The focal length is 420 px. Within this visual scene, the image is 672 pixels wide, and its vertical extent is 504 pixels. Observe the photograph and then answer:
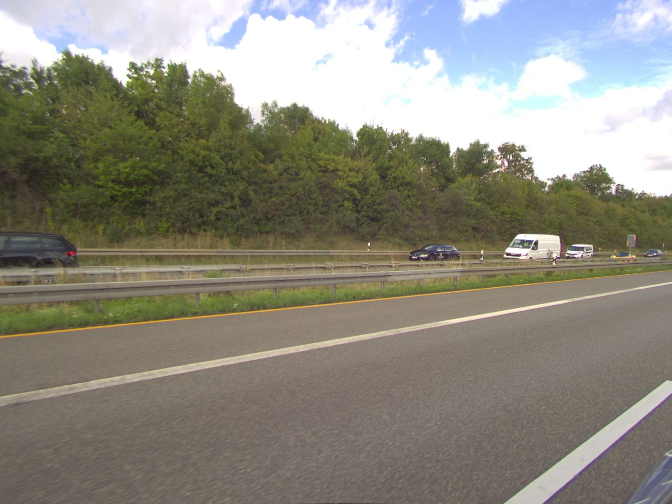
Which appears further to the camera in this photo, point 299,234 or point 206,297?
point 299,234

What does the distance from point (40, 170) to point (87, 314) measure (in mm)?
19315

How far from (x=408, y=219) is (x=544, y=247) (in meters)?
11.7

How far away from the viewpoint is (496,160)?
59839 millimetres

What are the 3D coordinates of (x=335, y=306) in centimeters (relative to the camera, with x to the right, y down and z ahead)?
(-1, 129, 1034)

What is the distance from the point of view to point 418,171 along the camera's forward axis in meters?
44.0

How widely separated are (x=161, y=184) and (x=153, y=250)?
6.22 meters

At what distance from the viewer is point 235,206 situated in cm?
2938

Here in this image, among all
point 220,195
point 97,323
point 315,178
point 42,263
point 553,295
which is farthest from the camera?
point 315,178

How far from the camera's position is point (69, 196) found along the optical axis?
2170 centimetres

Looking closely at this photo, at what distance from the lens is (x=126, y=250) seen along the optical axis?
20748 mm

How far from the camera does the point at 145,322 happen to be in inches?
311

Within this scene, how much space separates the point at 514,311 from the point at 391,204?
1177 inches

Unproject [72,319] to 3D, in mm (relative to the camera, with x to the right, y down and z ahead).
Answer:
(-4786, 1188, 7688)

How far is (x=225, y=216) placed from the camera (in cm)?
2739

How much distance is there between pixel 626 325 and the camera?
7.92m

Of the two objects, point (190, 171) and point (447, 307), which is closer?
point (447, 307)

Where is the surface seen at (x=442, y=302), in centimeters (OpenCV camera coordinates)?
(286, 130, 1119)

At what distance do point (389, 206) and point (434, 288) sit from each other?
24.0 m

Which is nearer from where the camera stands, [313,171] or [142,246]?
[142,246]

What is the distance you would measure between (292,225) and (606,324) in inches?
932

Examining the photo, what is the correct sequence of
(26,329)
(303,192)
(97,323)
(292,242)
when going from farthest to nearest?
(303,192)
(292,242)
(97,323)
(26,329)

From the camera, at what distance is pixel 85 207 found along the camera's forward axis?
906 inches
